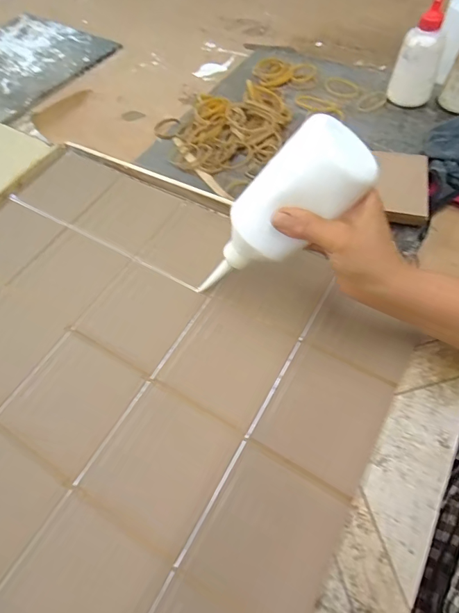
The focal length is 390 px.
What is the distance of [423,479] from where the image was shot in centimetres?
33.4

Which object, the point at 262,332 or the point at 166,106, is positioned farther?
the point at 166,106

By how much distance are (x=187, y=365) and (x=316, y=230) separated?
0.600 feet

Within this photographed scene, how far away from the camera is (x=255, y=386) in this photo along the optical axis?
1.275 ft

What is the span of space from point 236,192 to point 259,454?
0.326 m

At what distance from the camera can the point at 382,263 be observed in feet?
1.032

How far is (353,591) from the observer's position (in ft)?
0.988

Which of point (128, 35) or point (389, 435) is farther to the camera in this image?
point (128, 35)

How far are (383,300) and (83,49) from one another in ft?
2.528

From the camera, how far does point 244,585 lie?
0.307 meters

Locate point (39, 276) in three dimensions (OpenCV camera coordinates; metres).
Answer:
(-0.227, -0.037, 0.469)

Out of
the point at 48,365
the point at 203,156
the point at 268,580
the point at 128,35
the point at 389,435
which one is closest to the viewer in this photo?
the point at 268,580

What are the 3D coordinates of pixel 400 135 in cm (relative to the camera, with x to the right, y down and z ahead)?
(24.6, -24.6, 55.7)

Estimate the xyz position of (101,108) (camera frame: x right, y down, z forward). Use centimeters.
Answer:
(-21.7, -33.4, 64.7)

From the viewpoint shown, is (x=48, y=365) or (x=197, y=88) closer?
(x=48, y=365)

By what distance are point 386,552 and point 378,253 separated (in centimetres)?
22.9

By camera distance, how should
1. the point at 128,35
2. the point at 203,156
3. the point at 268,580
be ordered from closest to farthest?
the point at 268,580 → the point at 203,156 → the point at 128,35

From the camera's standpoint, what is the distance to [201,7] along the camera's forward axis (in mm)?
825

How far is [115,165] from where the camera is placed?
0.549 metres

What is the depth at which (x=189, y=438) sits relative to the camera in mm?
363

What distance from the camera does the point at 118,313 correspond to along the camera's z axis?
17.61 inches

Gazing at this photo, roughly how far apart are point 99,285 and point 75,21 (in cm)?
74.6

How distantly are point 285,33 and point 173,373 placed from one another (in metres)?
0.719
